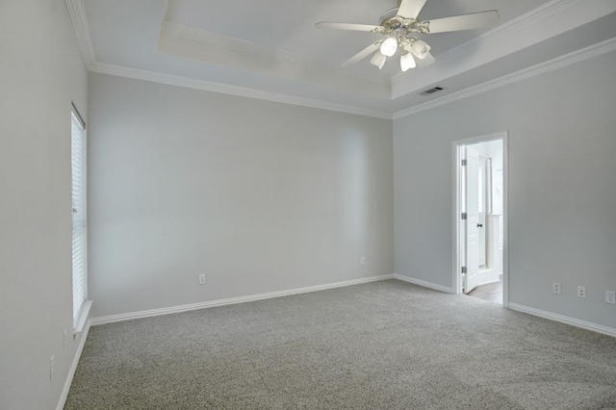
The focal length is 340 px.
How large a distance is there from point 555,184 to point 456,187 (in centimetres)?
119

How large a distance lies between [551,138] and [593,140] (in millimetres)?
365

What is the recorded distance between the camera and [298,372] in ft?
8.16

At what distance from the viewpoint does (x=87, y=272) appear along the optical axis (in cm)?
343

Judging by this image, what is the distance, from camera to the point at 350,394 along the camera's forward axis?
7.23 feet

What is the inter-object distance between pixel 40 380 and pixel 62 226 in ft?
3.04

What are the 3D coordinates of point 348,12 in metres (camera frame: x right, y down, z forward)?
(0.36, -1.71, 3.03)

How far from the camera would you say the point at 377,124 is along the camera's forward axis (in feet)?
17.7

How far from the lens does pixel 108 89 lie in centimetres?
355

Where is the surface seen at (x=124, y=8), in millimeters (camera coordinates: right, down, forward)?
(-1378, -1479, 2561)

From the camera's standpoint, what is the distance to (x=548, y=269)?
3574 mm

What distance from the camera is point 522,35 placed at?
318cm

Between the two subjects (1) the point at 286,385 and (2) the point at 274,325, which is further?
(2) the point at 274,325

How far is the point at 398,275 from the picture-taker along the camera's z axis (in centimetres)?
545

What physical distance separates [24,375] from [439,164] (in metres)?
4.69

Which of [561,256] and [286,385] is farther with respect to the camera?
[561,256]

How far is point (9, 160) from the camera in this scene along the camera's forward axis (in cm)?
134

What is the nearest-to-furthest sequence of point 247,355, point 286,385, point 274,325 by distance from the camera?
1. point 286,385
2. point 247,355
3. point 274,325

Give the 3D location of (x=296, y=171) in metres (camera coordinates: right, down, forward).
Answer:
(-0.15, -0.46, 4.70)

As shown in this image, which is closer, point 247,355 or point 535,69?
point 247,355

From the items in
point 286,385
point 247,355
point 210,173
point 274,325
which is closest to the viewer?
point 286,385

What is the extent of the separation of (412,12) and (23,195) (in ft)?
8.44

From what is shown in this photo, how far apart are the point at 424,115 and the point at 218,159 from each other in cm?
301
